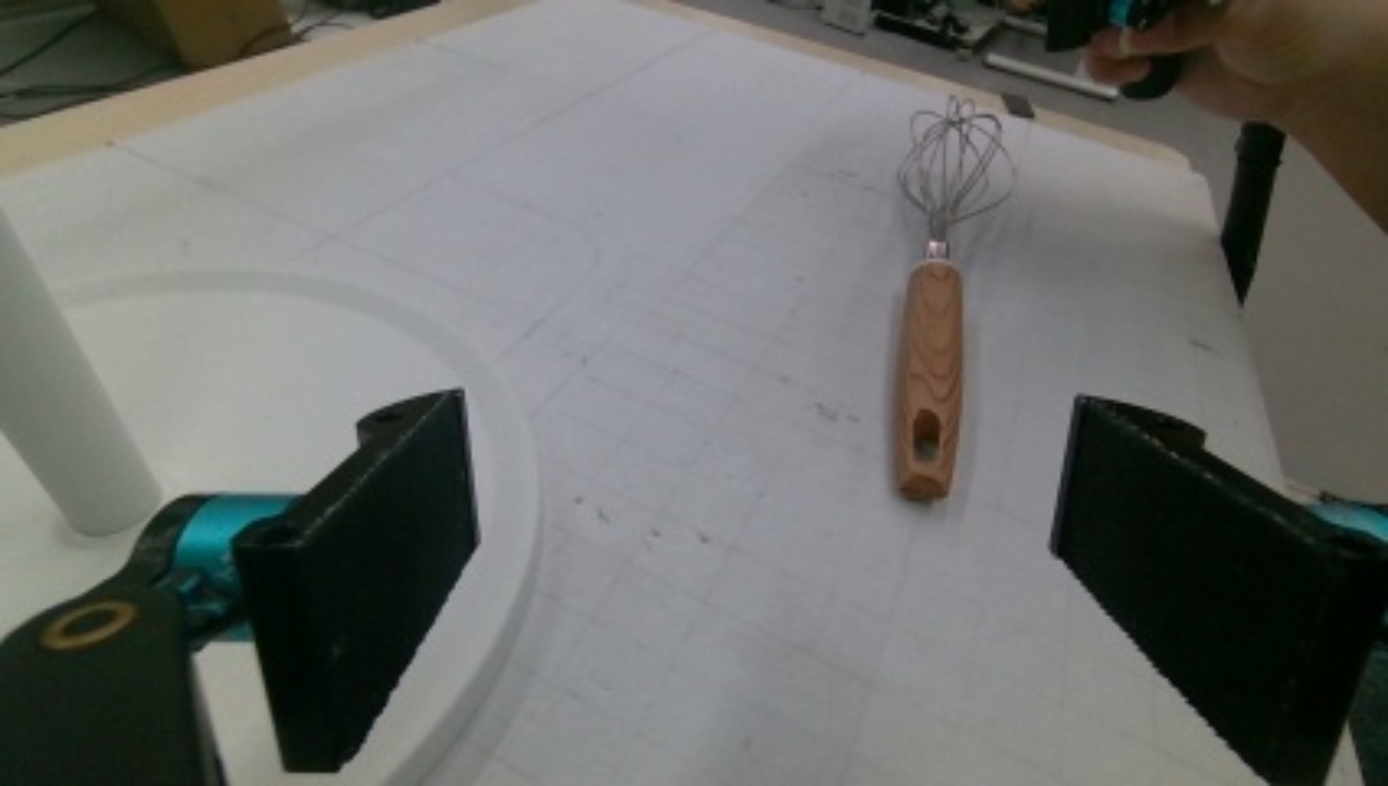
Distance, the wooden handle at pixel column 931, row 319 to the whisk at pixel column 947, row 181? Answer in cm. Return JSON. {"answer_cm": 18}
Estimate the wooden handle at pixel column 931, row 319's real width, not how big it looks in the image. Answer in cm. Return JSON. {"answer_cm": 2}
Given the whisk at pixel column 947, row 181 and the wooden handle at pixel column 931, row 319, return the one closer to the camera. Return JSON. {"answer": "wooden handle"}
